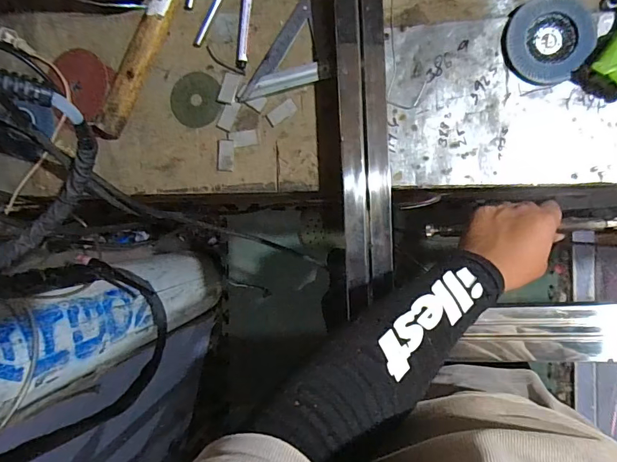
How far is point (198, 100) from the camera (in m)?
0.550
